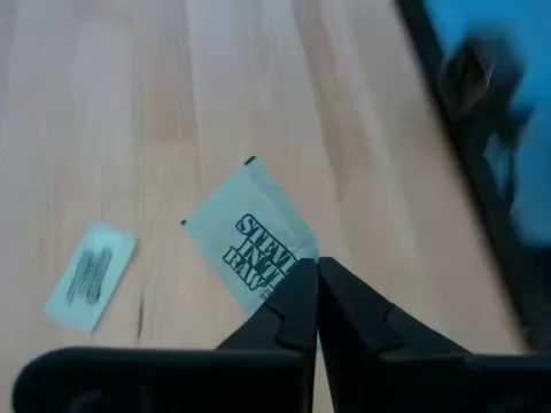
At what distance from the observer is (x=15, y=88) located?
28.0cm

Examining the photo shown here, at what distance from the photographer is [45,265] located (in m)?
0.23

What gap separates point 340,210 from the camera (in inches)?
10.30

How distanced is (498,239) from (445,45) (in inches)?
6.56

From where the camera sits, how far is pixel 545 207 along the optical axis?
0.27 metres

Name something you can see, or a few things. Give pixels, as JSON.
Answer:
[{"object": "small white green-printed paper sachet", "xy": [248, 246]}]

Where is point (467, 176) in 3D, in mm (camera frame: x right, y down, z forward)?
(145, -23, 281)

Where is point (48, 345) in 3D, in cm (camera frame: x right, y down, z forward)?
(-13.4, 8.3, 21.5)

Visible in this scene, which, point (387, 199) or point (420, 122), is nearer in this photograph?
point (387, 199)

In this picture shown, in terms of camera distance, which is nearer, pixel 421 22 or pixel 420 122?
pixel 420 122

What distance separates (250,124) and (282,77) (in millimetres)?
52

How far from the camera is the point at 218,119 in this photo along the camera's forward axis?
0.28 metres

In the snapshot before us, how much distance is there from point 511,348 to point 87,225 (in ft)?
0.94

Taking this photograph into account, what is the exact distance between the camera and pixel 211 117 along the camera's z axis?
283 millimetres

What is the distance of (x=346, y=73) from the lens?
0.31 metres

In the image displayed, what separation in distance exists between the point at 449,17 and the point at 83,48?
314 mm

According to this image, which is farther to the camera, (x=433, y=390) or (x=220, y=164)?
(x=220, y=164)

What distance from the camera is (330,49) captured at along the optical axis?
316 mm
